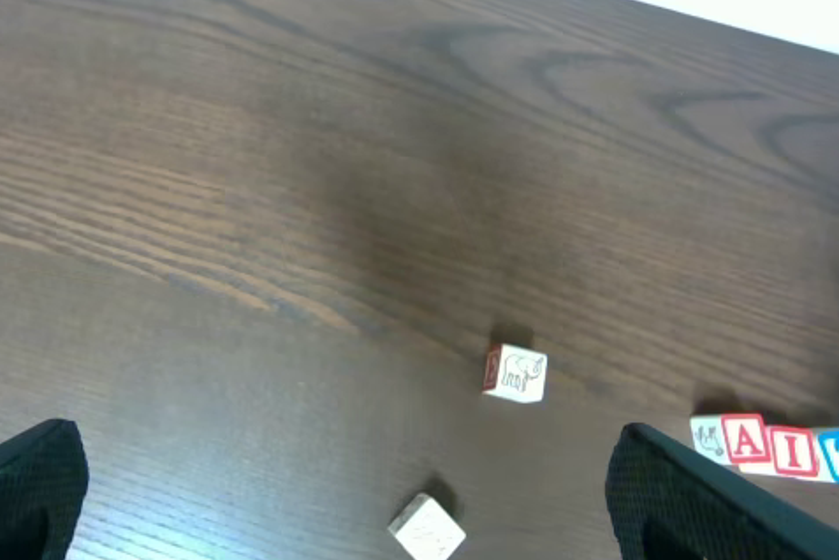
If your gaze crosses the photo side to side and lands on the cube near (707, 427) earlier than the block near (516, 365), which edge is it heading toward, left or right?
Left
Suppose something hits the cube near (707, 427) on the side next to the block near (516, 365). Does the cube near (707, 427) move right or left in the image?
Right
